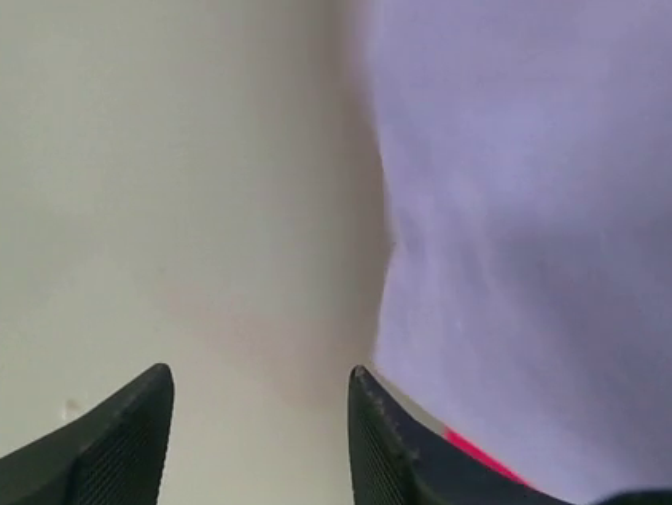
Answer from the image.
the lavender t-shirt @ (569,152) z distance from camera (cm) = 18.2
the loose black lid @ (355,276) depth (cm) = loose black lid not found
